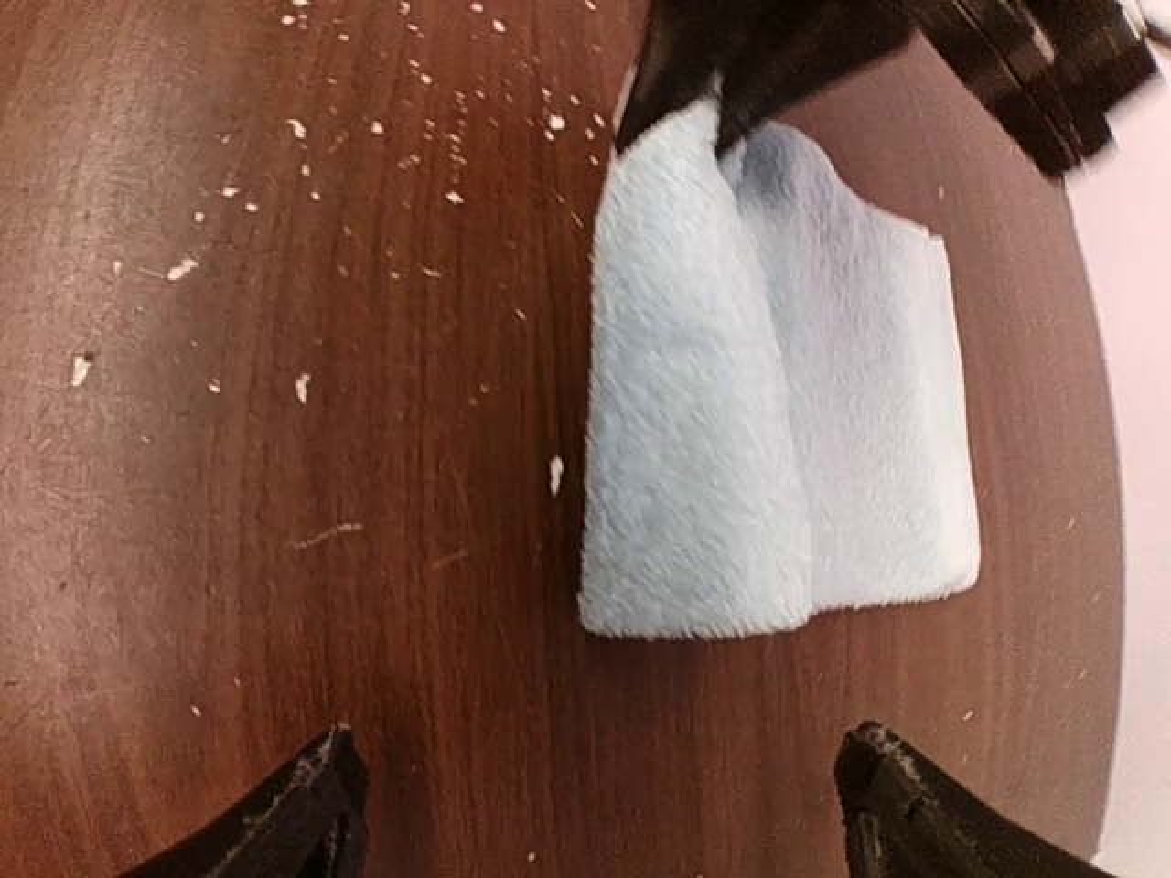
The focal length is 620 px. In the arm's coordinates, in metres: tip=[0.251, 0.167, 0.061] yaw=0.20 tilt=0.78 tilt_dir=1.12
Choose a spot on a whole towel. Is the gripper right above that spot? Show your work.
Whole towel: at (778, 467)
Spot straight below the gripper: (490, 702)
Gap right in the image ≈ 0.042 m
Gap up in the image ≈ 0.053 m
Image right, in the arm's axes = (cos(yaw), sin(yaw)) = (cos(0.20), sin(0.20)) = (0.980, 0.199)
Image up, in the arm's axes = (-sin(yaw), cos(yaw)) = (-0.199, 0.980)
Move = gap right × image right + gap up × image up = 0.042 × (0.980, 0.199) + 0.053 × (-0.199, 0.980) = (0.031, 0.060) m
Goal = tip + move = (0.251, 0.167) + (0.031, 0.060) = (0.282, 0.227) m
Distance to move = √(0.031² + 0.060²) = 0.068 m
Lined up (within 0.02 m)? 0.068 ≥ 0.02, so no
